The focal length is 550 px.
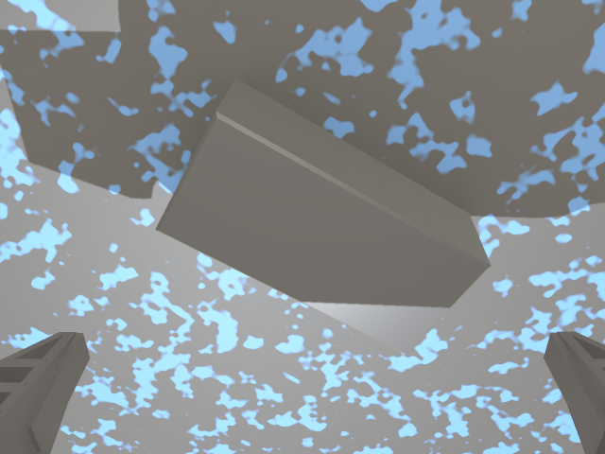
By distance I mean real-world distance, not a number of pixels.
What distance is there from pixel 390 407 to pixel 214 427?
0.06 metres

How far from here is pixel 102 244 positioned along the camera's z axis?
0.14 metres

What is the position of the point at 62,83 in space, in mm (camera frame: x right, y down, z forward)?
(-52, -31, 119)

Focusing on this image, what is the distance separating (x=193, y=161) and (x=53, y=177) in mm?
49

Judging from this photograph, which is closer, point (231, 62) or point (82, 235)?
point (231, 62)

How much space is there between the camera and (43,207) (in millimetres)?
136

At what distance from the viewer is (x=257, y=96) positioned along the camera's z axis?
11.4 cm

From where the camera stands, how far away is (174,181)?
0.426 ft

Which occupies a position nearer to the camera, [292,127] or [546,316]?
[292,127]

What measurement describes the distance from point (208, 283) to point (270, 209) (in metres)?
0.05

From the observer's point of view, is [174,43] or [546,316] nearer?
[174,43]

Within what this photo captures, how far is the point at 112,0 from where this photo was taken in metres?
0.11

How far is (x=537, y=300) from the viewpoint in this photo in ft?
0.46

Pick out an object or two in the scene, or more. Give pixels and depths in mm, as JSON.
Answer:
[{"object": "block", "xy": [322, 221], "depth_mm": 106}]

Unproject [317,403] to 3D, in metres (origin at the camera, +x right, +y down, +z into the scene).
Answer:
(0.004, 0.053, 0.165)

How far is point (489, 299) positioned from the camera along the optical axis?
0.465 ft

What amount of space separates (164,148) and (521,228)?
8.6 centimetres

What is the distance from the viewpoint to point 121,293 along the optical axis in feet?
0.49
